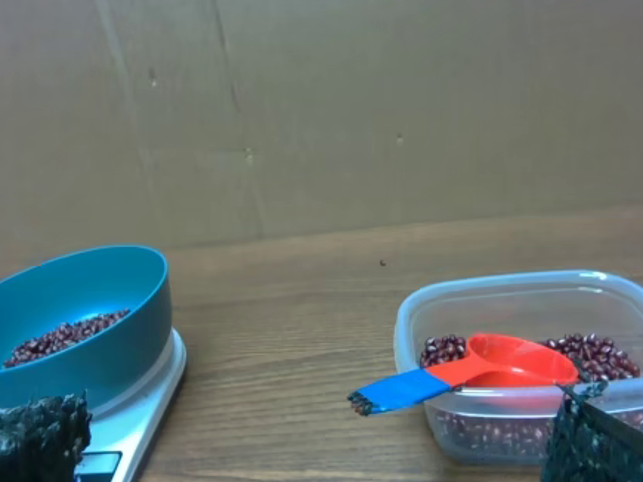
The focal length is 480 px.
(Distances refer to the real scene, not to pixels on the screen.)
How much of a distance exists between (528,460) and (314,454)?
132 mm

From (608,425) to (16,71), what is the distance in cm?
72.0

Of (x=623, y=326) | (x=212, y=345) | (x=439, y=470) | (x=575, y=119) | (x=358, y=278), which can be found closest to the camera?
(x=439, y=470)

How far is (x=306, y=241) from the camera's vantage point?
0.628m

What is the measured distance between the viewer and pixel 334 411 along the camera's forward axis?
0.348 m

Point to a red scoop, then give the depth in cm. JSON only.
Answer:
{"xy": [503, 362], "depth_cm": 28.0}

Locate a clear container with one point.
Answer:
(488, 432)

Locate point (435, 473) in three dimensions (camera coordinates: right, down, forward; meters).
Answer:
(0.069, 0.141, 0.288)

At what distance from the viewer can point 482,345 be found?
298 millimetres

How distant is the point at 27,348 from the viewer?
0.385m

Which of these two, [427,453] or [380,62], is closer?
[427,453]

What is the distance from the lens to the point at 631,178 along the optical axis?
1.886ft

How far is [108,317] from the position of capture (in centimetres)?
41.7

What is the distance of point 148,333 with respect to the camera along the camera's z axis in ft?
1.092

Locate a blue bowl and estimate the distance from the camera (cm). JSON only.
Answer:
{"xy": [50, 330], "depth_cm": 41.2}

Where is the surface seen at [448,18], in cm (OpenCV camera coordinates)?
(13.9, -24.4, 52.6)

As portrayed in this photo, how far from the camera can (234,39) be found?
21.97 inches

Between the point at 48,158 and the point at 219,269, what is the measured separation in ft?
0.945

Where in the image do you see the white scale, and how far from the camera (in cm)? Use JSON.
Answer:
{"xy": [141, 411], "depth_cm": 34.5}

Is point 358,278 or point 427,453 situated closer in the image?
point 427,453

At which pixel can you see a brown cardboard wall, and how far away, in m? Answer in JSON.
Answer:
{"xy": [444, 102], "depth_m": 0.563}

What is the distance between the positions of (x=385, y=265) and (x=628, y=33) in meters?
0.361
